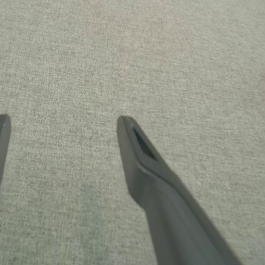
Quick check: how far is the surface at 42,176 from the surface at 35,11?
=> 140 mm.
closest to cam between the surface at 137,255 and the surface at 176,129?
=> The surface at 137,255.
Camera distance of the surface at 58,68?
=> 169 mm.
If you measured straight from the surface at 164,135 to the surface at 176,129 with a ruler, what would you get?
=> 11 mm.
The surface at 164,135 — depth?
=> 171 mm.
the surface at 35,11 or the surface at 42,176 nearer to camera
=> The surface at 42,176.
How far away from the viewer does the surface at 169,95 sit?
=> 191 mm.
